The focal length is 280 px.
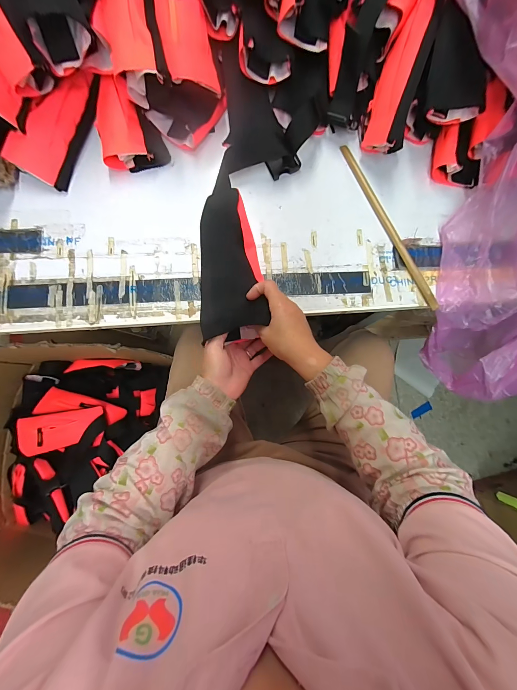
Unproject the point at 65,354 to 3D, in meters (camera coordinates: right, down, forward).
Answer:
(-0.477, 0.023, 0.702)

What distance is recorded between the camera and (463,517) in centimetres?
26.7

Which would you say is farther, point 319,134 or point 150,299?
point 319,134

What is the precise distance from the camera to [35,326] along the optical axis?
0.446 meters

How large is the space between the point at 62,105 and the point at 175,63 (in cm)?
19.7

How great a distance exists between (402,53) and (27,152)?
597 mm

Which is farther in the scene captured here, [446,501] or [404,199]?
[404,199]

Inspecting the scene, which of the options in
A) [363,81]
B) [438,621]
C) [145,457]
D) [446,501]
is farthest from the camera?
[363,81]

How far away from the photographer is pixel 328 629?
0.189 m

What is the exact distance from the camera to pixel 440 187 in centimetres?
52.2

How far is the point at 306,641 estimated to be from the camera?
18.4 centimetres

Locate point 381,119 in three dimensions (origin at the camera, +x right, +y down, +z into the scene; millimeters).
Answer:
(198, -363, 458)

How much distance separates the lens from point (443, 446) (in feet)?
3.873

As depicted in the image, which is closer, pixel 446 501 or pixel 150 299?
pixel 446 501

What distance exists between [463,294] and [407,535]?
39.2 cm

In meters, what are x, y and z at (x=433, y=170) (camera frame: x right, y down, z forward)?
(0.314, -0.312, 0.510)

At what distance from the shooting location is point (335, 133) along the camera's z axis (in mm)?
530

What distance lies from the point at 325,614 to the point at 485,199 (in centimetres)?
61.2

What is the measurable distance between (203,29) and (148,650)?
27.49 inches

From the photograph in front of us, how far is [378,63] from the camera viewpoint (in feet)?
1.496

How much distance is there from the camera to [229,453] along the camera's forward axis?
1.582 feet

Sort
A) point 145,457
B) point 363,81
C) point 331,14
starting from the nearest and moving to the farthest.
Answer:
point 145,457
point 331,14
point 363,81

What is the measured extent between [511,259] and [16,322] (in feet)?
2.571
